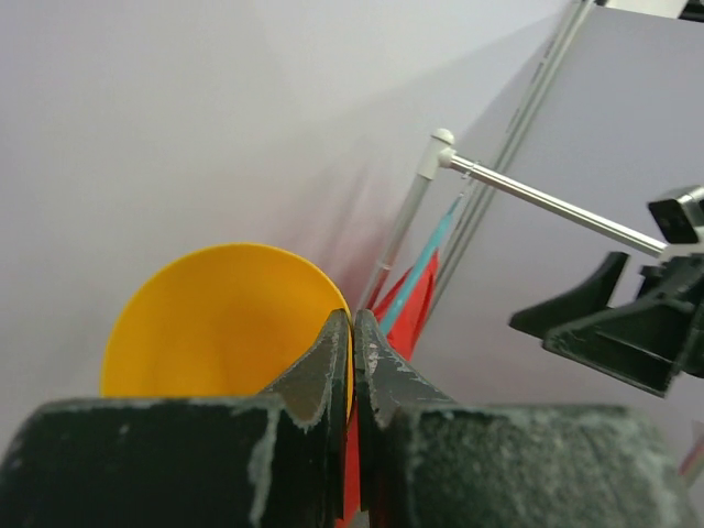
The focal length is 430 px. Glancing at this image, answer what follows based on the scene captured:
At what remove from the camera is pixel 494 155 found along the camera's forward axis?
34.72 inches

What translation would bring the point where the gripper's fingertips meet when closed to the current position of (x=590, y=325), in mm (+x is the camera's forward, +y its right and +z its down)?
(146, 163, 24)

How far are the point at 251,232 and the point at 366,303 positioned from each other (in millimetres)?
184

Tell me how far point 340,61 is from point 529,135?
564mm

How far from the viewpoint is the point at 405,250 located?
2.607ft

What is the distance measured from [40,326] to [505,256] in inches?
31.31

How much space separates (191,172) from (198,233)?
0.069 meters

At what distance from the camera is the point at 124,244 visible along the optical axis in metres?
0.401

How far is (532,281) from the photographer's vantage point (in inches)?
34.30

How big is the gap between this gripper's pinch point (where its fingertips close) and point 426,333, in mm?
877

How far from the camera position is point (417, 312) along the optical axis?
0.483 metres

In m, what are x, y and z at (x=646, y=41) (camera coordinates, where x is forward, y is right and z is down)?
(0.784, 0.531, -0.410)

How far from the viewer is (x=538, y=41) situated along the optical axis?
31.28 inches

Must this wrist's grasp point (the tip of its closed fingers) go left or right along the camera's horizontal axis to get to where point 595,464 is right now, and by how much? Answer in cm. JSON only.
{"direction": "right", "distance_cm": 1.9}

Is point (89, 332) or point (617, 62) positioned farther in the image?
point (617, 62)

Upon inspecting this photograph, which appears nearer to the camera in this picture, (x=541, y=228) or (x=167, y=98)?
(x=167, y=98)

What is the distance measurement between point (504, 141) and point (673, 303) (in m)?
0.674

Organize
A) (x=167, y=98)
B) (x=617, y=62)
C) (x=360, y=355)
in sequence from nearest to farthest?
(x=360, y=355) → (x=167, y=98) → (x=617, y=62)

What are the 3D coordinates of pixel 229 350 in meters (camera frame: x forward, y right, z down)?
(0.163, -0.049, 0.033)

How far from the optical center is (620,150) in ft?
2.629

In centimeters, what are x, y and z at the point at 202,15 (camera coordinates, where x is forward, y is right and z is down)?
(35.5, -13.0, -20.7)

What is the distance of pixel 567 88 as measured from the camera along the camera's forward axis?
0.855 meters

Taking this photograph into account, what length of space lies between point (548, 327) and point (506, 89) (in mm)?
561

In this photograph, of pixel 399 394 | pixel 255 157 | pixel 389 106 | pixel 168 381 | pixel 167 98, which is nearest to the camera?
pixel 399 394

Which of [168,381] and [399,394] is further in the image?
[168,381]

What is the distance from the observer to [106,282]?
405mm

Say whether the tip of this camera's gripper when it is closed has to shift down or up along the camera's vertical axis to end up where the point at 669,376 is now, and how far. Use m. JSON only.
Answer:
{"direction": "down", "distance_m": 0.056}
